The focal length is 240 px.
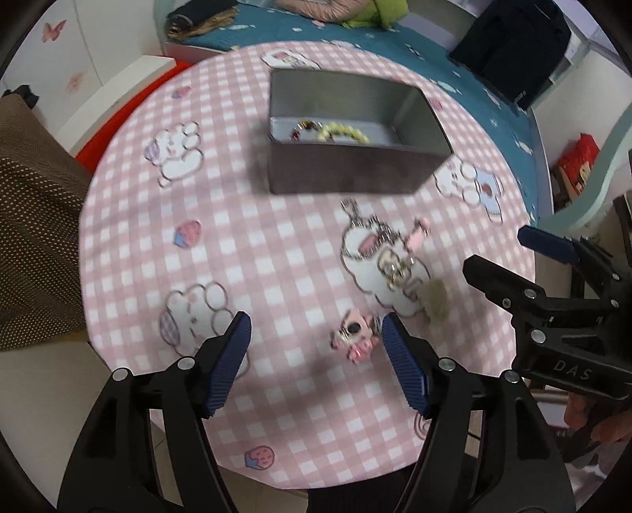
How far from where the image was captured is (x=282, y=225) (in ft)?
0.64

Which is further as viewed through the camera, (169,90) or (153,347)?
(169,90)

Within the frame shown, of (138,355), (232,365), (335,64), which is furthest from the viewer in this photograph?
(335,64)

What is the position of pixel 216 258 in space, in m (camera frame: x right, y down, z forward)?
(-0.077, 0.004, 0.178)

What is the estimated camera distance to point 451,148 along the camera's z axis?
0.531 ft

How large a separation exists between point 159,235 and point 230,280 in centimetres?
7.7

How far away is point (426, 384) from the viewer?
6.9 cm

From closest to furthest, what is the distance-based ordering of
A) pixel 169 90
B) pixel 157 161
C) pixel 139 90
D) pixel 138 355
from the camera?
1. pixel 138 355
2. pixel 157 161
3. pixel 169 90
4. pixel 139 90

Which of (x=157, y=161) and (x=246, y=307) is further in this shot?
(x=157, y=161)

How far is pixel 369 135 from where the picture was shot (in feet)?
0.77

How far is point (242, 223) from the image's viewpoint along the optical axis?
0.19 metres

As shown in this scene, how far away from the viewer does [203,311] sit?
0.17 metres

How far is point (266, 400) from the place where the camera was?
0.15 m

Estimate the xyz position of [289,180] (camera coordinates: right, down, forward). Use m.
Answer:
(-0.020, -0.056, 0.181)

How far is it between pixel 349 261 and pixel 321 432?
0.14 meters

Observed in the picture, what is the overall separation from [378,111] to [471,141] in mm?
170

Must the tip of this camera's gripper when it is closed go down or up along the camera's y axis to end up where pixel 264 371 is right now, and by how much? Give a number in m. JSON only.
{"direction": "down", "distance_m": 0.052}

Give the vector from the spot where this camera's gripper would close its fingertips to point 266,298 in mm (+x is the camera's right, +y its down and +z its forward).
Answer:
(-37, -1, 46)

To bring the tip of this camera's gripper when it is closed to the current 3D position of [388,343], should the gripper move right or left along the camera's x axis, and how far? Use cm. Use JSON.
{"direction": "right", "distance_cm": 3.5}

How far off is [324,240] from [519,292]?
0.15 meters

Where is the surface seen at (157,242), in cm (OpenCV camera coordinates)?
(-13.3, -0.9, 17.3)

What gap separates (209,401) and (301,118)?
9.88 inches

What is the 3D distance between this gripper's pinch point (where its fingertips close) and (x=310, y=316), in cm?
4.9

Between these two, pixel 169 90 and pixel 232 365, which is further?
pixel 169 90

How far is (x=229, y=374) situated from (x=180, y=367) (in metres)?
0.02

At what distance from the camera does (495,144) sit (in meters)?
0.72

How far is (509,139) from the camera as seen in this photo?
2.501ft
